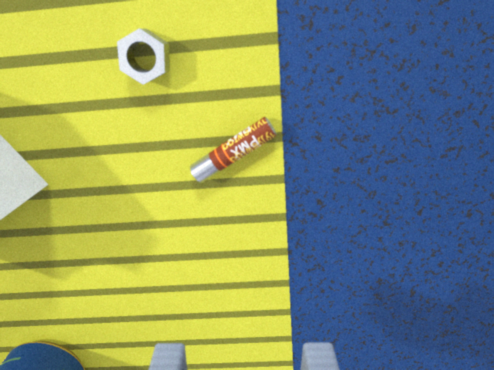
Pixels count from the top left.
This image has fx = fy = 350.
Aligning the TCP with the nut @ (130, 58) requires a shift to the left.
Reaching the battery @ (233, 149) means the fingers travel 0.2 in to the left, 2.2 in up and 2.8 in forward.
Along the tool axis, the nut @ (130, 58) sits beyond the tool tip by 3.0 in.
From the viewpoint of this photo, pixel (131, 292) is 8.4 in away.
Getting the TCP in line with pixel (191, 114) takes 1.0 in to the left and 2.8 in up.
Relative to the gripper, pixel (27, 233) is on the left.
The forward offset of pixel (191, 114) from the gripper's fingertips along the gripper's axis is 3.2 in.
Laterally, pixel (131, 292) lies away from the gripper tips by 2.7 in to the left.
